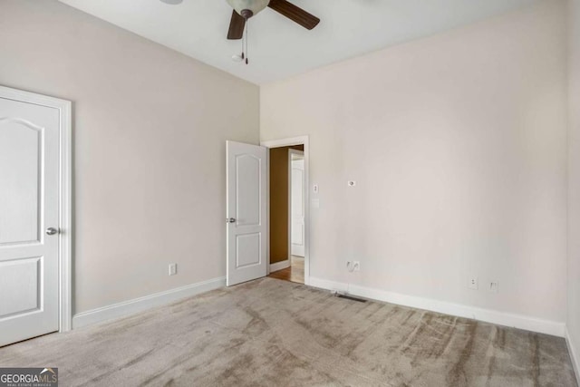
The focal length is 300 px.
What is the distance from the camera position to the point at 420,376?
7.04 feet

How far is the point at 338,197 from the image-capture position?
412 centimetres

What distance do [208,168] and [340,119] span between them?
76.1 inches

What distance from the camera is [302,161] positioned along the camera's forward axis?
23.4 feet

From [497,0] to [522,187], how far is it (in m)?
1.76

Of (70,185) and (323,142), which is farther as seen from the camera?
(323,142)

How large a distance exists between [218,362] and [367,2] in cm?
340

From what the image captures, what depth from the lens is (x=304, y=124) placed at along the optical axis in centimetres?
447

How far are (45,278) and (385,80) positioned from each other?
13.7 ft

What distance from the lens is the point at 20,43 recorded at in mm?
2648

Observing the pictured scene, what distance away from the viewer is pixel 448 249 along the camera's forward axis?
10.8 ft

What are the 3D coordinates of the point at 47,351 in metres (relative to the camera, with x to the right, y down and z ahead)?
(-2.01, 1.31, 2.49)

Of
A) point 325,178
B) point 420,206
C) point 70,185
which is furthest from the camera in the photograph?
point 325,178

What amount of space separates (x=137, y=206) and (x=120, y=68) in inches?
60.1

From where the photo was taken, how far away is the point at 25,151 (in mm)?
2660

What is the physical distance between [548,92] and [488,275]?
182cm

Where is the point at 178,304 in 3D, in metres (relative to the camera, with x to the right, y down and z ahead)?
(-1.34, 1.33, 3.63)

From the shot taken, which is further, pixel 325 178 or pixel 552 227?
pixel 325 178

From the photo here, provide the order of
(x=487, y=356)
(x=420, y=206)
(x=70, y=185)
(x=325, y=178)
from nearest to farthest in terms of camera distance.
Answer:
1. (x=487, y=356)
2. (x=70, y=185)
3. (x=420, y=206)
4. (x=325, y=178)

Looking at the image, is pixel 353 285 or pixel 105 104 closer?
pixel 105 104

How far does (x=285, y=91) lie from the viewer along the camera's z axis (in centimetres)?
469

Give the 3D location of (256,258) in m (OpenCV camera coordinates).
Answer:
(-0.53, 1.02, 4.70)

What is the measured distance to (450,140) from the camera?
3264 millimetres
